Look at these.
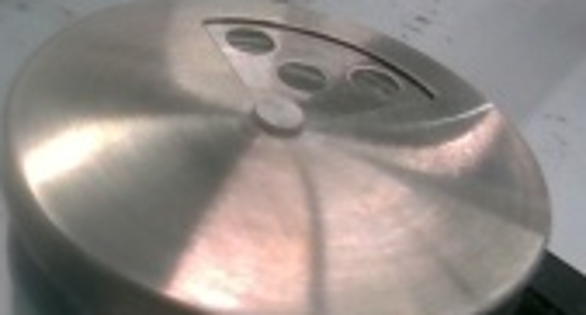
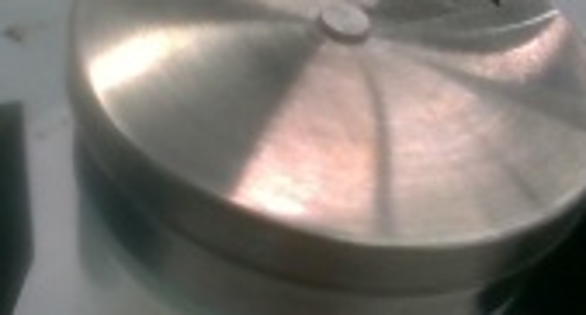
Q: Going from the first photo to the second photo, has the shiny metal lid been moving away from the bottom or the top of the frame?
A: the bottom
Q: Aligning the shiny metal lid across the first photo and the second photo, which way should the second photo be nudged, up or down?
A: down
